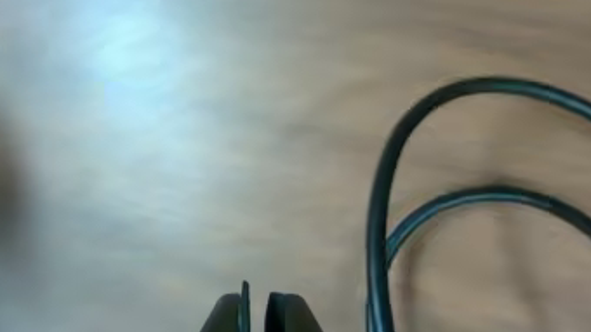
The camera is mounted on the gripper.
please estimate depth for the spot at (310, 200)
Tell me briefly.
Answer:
230 millimetres or so.
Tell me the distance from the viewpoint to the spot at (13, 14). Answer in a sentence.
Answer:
Its depth is about 278 millimetres.
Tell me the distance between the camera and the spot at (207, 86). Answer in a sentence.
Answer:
I'd estimate 246 millimetres.
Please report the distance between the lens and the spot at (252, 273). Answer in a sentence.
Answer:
I'd estimate 235 millimetres.
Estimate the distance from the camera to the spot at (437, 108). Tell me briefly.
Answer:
About 219 millimetres from the camera.
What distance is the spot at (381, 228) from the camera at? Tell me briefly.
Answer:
212 millimetres or so.
